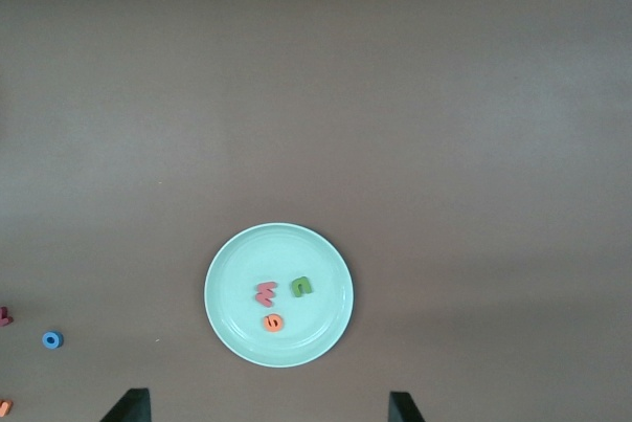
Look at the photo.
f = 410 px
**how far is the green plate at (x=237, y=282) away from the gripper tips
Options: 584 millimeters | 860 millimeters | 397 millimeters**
397 millimeters

